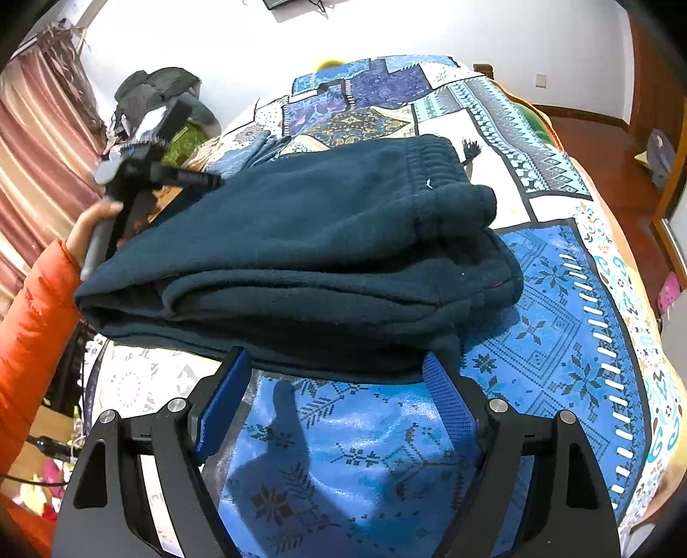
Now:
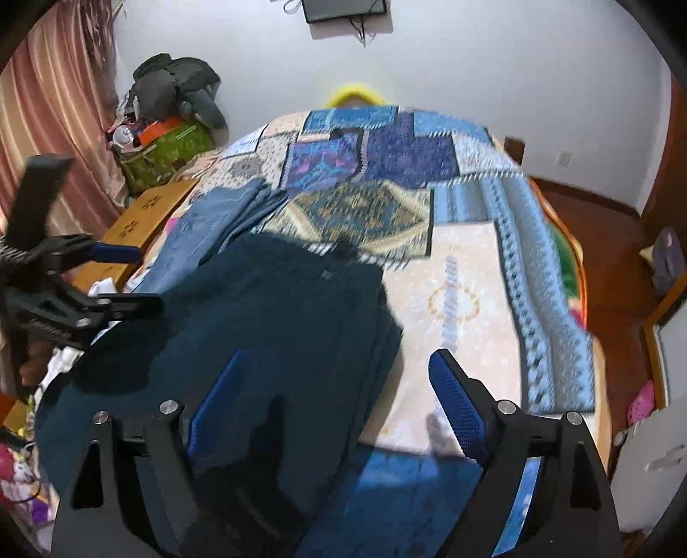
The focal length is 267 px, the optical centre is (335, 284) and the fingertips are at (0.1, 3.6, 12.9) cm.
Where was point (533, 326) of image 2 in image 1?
[511, 150]
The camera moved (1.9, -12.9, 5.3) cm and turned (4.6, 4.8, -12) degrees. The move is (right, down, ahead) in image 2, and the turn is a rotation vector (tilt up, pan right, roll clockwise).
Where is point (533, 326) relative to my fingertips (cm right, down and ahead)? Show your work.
Match in image 1: (511, 150)
Lens distortion: too large to triangulate
Depth by eye: about 19.5 cm
Right of the camera: about 18.4 cm
Down from the camera: about 3.9 cm
Offset = (right, down, depth) - fingertips = (18.4, 3.9, 19.5) - (0.1, 3.6, 12.9) = (18.3, 0.3, 6.6) cm
Is that point where the fingertips would close? no
